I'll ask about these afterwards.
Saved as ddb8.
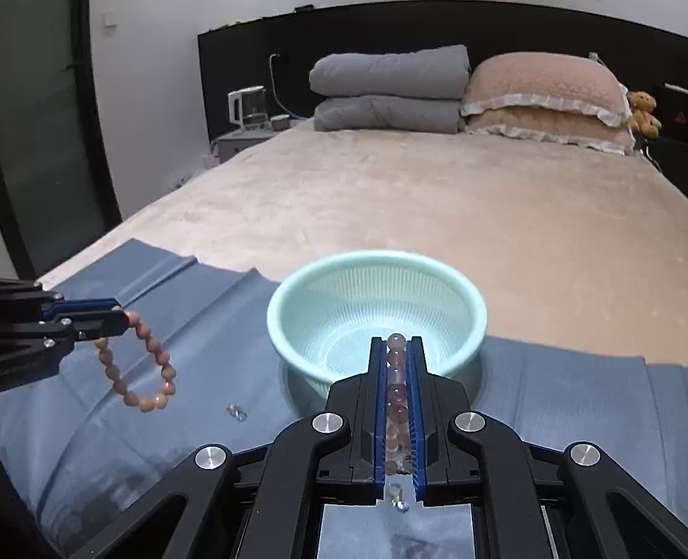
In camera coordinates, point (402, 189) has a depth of 81.2cm.
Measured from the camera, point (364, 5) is 149.7cm away.
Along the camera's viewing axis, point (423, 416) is 8.2cm out.
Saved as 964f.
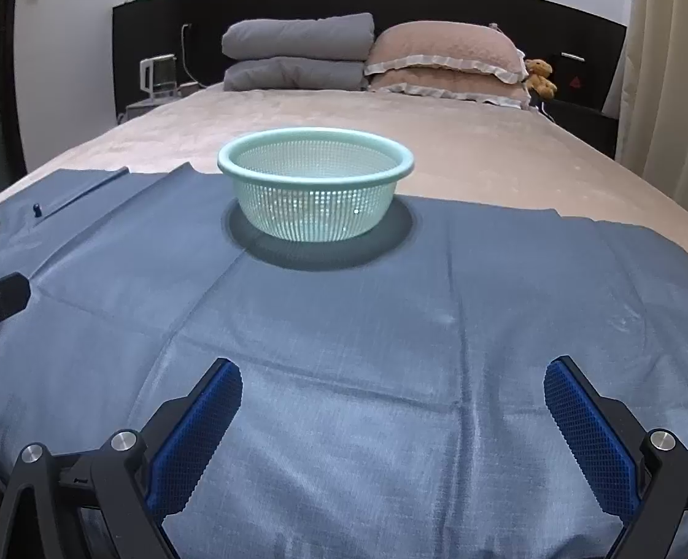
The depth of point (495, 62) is 122.9cm.
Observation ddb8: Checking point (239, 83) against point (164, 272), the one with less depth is point (164, 272).
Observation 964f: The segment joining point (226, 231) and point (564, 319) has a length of 33.6cm.
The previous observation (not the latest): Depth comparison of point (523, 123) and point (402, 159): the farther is point (523, 123).
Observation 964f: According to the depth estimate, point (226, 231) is 38.7cm from the camera.
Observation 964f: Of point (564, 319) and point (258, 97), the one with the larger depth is point (258, 97).
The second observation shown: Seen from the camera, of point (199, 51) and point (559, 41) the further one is point (199, 51).
